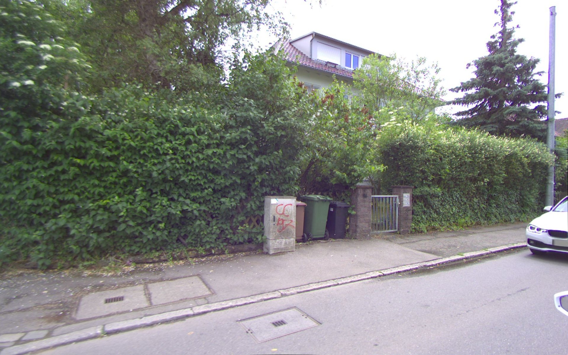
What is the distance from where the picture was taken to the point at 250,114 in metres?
5.72

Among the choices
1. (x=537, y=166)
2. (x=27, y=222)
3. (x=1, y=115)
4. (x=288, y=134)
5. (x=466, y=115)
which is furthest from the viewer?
(x=466, y=115)

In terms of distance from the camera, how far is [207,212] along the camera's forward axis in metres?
5.73

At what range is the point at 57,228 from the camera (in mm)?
4477

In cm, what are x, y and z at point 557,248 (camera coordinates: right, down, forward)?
(682, 167, 732)

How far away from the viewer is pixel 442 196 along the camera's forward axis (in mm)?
9589

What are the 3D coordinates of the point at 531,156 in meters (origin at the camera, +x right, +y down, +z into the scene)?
(9.58, -0.87, 11.39)

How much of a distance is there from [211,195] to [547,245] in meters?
8.02

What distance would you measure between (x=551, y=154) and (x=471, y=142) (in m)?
7.31

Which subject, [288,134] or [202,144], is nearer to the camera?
[202,144]

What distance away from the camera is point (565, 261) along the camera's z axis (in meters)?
5.97

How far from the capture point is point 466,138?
32.2 ft

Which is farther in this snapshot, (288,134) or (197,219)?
(288,134)

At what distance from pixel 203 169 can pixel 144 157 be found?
1.02m

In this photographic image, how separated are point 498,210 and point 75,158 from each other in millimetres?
13523

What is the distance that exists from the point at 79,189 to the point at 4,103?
1.62m

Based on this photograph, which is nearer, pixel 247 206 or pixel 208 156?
pixel 208 156

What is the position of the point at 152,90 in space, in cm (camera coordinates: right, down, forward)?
(-225, -144, 491)

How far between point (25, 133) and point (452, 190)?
11.0 m

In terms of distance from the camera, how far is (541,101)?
47.1 feet

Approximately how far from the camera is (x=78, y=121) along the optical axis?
14.1 feet

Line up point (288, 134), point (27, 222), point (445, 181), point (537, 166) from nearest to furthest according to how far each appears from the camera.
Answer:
point (27, 222)
point (288, 134)
point (445, 181)
point (537, 166)

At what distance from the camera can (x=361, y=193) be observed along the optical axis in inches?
302
